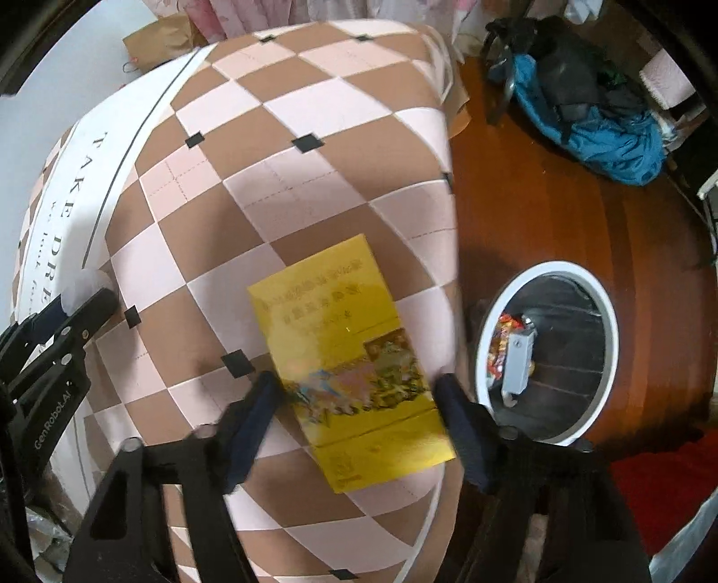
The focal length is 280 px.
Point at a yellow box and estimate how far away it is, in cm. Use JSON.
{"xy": [346, 354], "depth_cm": 10.7}
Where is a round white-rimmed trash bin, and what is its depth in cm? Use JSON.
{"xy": [485, 323], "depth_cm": 27.6}
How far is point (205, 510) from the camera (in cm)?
4.4
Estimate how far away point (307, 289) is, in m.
0.108
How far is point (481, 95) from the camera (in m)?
0.577
